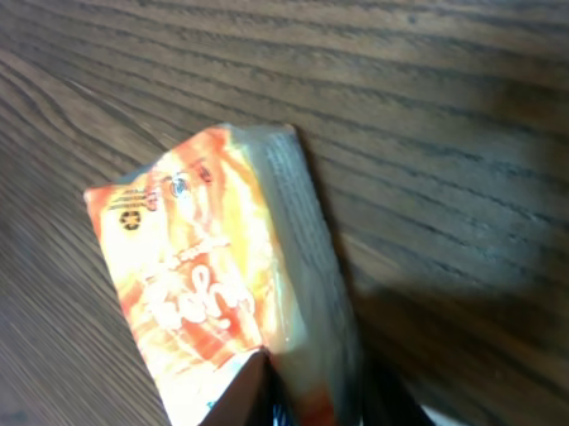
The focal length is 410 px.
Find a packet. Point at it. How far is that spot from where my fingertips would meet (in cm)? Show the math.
Where the fingertips would meet: at (329, 376), depth ≈ 9.5 cm
Packet: at (209, 223), depth ≈ 8.5 cm
Ahead = object depth - fingertip depth = 8.5 - 9.5 = -1.0 cm
Right of the fingertips ≈ -2.5 cm
Down from the fingertips ≈ -3.5 cm
Straight-line distance = √(ahead² + right² + down²) = √((-1.0)² + (-2.5)² + (-3.5)²) = 4.4 cm
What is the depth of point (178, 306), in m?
0.093
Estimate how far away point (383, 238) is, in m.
0.096
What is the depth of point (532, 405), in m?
0.085
